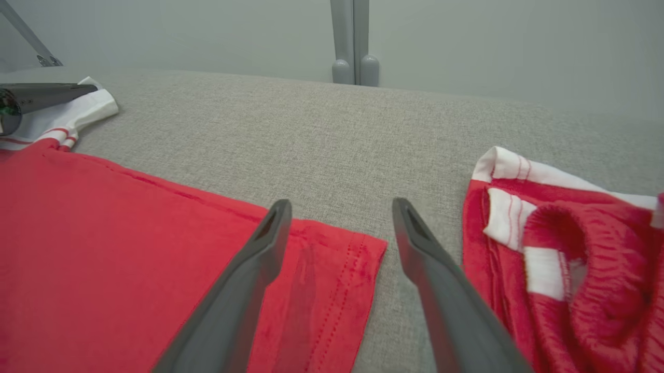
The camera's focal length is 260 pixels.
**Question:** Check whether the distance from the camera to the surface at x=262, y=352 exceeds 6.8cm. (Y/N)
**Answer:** Y

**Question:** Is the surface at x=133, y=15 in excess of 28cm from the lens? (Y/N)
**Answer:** Y

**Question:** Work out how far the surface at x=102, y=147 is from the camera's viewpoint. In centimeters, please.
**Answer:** Its depth is about 20.5cm.

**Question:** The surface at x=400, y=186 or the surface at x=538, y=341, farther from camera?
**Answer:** Probably the surface at x=400, y=186.

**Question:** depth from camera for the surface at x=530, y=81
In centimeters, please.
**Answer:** It's 45.7cm away.

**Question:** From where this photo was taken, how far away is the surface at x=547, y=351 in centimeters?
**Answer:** Somewhere near 8.6cm.

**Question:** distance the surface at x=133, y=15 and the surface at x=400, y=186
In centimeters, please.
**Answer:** Close to 75.4cm.

